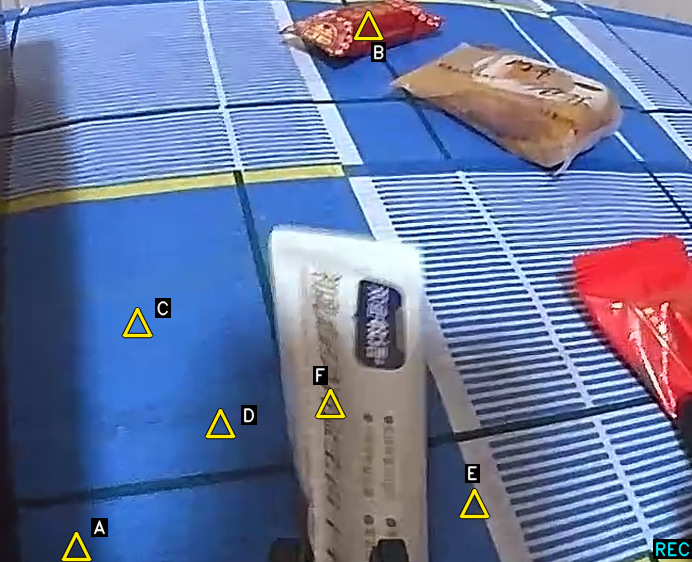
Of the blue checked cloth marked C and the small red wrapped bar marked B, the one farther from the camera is the small red wrapped bar.
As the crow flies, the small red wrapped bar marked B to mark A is 9.8 in.
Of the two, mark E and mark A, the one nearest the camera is mark A.
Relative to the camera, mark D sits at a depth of 6.1 in.
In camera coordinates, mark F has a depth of 5.6 in.
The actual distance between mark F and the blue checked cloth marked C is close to 2.5 in.
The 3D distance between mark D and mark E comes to 2.5 in.
